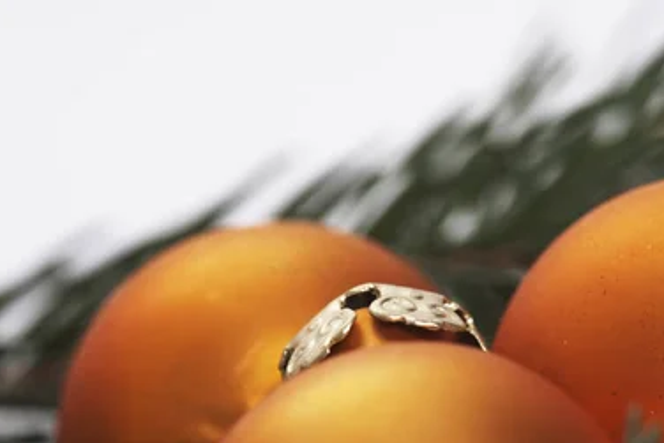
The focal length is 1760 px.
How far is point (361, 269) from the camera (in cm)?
24.4
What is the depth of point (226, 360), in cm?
22.9
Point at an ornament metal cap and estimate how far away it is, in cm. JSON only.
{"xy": [380, 309], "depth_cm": 21.4}
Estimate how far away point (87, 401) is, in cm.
24.2
